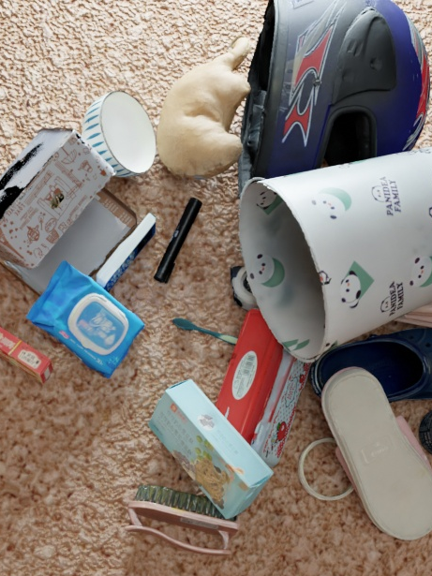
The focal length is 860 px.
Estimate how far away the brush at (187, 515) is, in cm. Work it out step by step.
Opposite edges: (125, 501), (236, 533)
Actual size across the line of sight ≈ 15.0 cm
Size in pixels = sqrt((236 - 125)^2 + (533 - 501)^2) = 116 px
Distance from the camera = focal length * actual size / size in pixels = 860 * 15.0 / 116 = 111.2 cm
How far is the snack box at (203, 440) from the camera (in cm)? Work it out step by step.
Opposite edges: (164, 390), (254, 499)
Actual size across the line of sight ≈ 18.3 cm
Size in pixels = sqrt((254 - 164)^2 + (499 - 390)^2) = 141 px
Distance from the camera = focal length * actual size / size in pixels = 860 * 18.3 / 141 = 111.6 cm
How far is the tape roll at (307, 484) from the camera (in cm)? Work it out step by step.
Opposite edges: (313, 441), (337, 500)
Actual size across the line of sight ≈ 8.9 cm
Size in pixels = sqrt((337 - 313)^2 + (500 - 441)^2) = 64 px
Distance from the camera = focal length * actual size / size in pixels = 860 * 8.9 / 64 = 119.6 cm
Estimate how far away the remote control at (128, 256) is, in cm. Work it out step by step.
Opposite edges: (154, 216), (100, 285)
Actual size across the line of sight ≈ 12.0 cm
Size in pixels = sqrt((154 - 100)^2 + (285 - 216)^2) = 88 px
Distance from the camera = focal length * actual size / size in pixels = 860 * 12.0 / 88 = 117.3 cm
